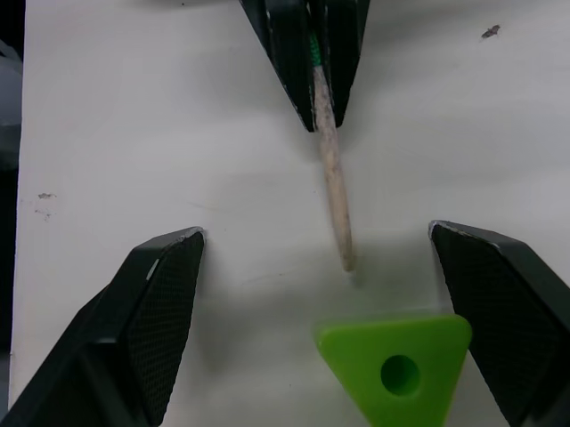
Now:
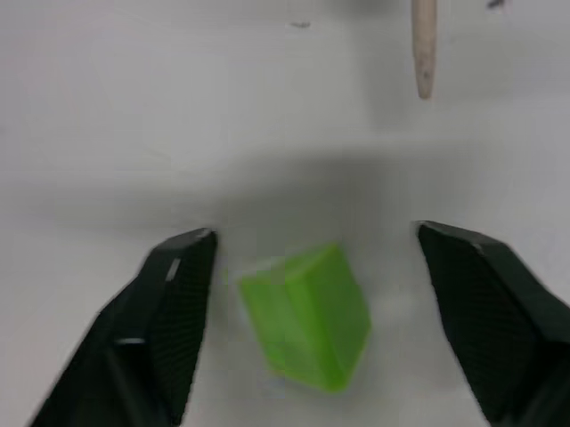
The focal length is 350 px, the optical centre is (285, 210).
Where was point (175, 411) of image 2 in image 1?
on the gripper
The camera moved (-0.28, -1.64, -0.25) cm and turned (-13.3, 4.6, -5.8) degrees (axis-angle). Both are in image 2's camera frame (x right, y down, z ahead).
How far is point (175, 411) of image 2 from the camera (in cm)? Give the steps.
In image 1: it moves with the camera, so can't triangulate
Estimated depth ≈ 7.0 cm
